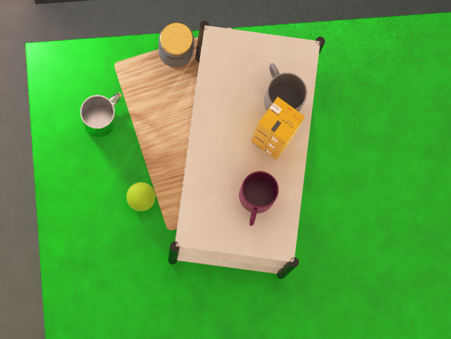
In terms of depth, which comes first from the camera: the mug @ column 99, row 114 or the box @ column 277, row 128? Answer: the box
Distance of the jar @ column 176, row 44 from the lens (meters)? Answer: 3.34 m
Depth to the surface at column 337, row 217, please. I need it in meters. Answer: 3.42 m
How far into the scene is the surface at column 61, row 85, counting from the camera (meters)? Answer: 3.44 m
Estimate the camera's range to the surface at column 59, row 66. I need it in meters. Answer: 3.45 m
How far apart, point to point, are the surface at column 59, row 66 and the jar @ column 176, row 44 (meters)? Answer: 0.32 m
